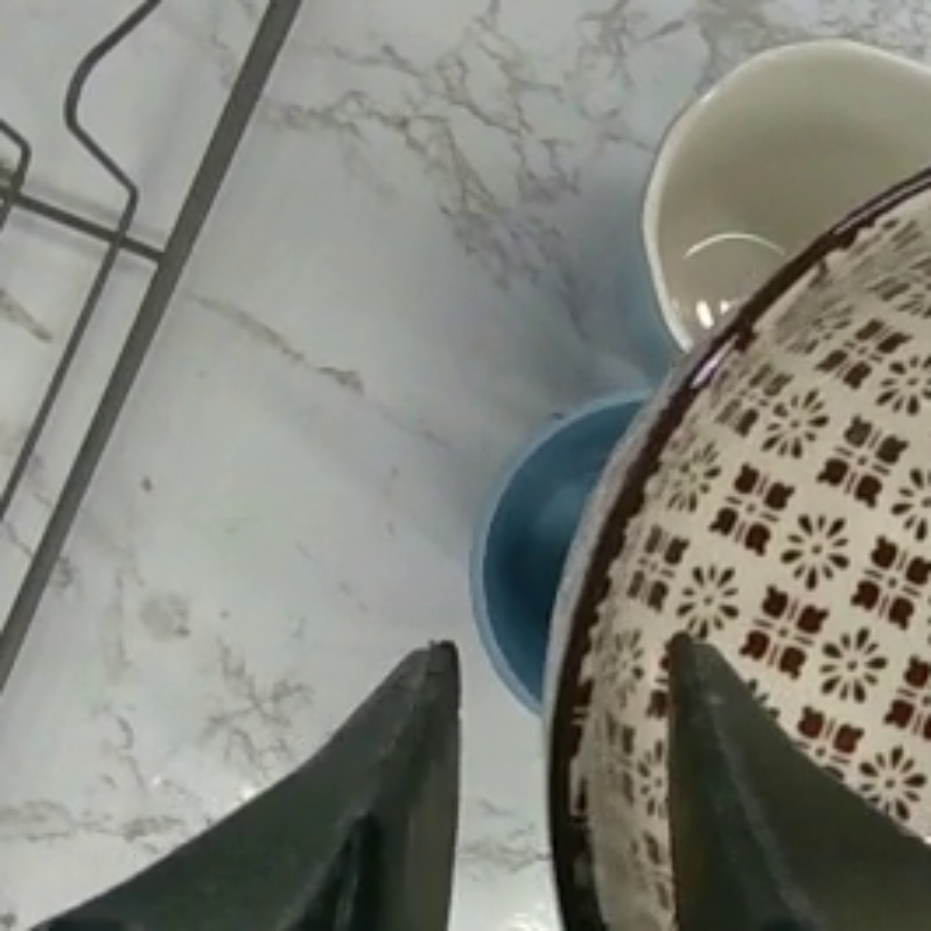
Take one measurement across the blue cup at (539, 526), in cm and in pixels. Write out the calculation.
Physical size ≈ 5.6 cm
Endpoints: (493, 664), (579, 412)
Size in the image = √((579 − 493)² + (664 − 412)²) = 266 px
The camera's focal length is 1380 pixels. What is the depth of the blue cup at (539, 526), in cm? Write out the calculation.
Depth = focal length × physical size ÷ size in the image = 1380 × 5.6 ÷ 266 = 29.1 cm
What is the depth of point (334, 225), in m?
0.389
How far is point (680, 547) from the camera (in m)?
0.163
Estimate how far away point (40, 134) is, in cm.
38.3
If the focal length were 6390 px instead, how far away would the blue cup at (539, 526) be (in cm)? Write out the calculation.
Depth = focal length × physical size ÷ size in the image = 6390 × 5.6 ÷ 266 = 134.5 cm
